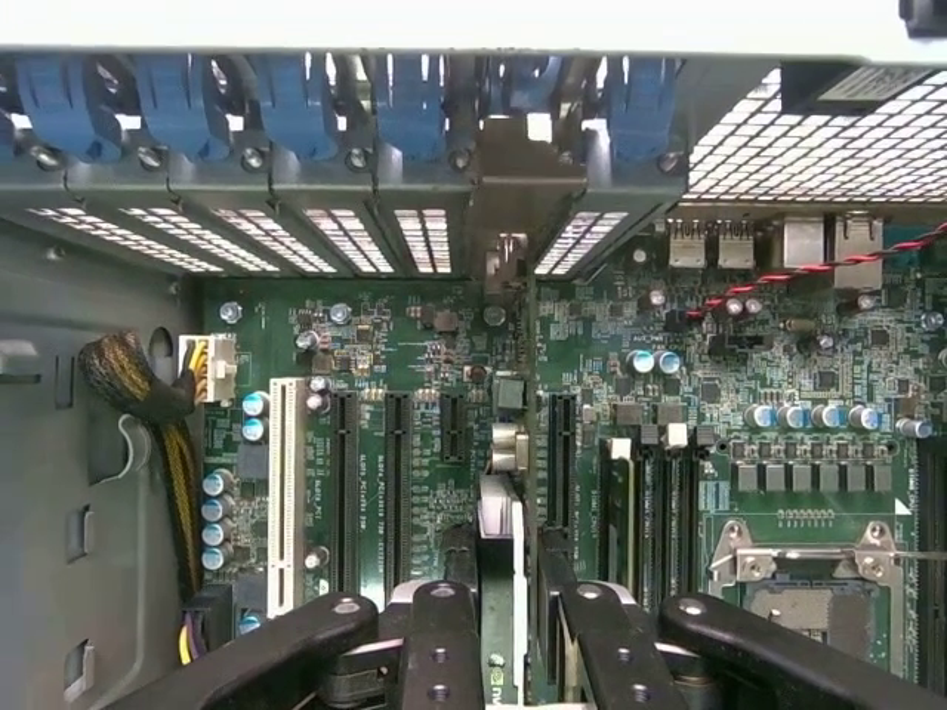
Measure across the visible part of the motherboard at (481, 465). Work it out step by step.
Real size ~ 27.5 cm
Endpoints: (204, 465), (919, 465)
Size in the image = 919 - 204 = 715 px
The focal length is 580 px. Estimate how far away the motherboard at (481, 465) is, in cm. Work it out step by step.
Distance from the camera = focal length * real size / size in the image = 580 * 27.5 / 715 = 22.3 cm
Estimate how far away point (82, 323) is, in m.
0.161
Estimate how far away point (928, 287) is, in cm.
22.6
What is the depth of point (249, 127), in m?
0.112
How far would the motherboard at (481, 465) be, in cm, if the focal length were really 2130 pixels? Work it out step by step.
Distance from the camera = focal length * real size / size in the image = 2130 * 27.5 / 715 = 81.9 cm
